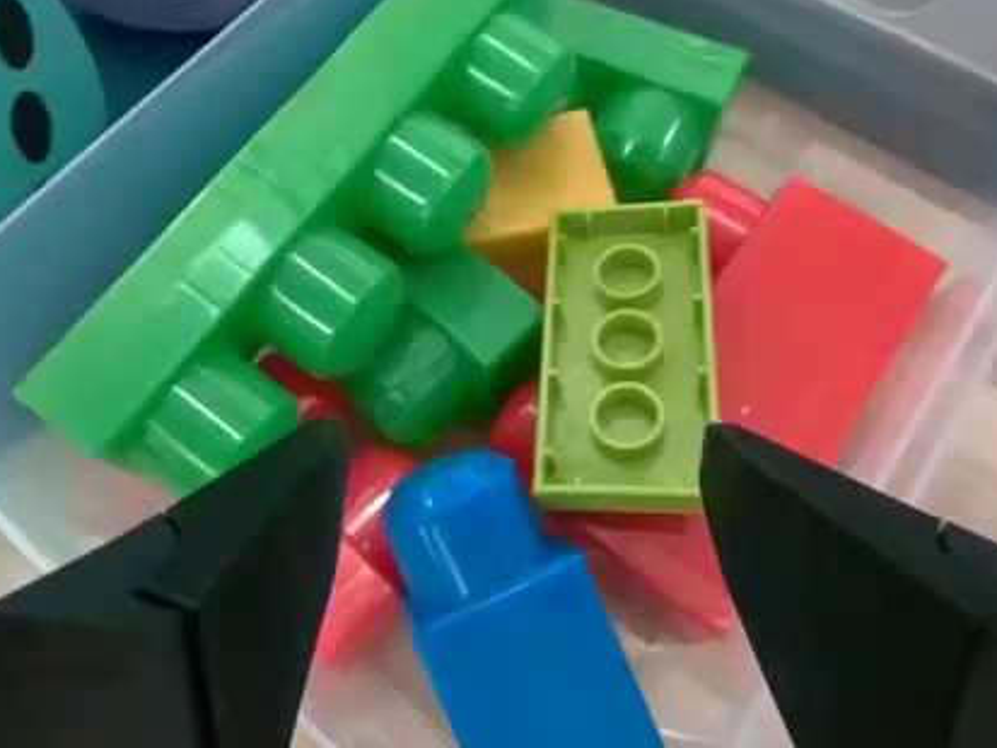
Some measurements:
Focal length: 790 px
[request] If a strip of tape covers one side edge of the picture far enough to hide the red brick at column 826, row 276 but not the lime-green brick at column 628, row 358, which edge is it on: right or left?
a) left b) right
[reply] b) right
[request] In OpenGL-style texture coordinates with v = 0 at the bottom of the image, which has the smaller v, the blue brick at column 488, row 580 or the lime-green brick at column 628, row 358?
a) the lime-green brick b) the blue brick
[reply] b) the blue brick
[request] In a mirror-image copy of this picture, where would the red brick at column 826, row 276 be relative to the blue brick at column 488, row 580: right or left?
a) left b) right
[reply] a) left
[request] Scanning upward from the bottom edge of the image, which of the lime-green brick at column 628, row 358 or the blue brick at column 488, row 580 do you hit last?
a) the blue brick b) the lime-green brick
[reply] b) the lime-green brick
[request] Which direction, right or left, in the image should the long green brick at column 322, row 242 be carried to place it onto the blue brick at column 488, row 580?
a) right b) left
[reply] a) right
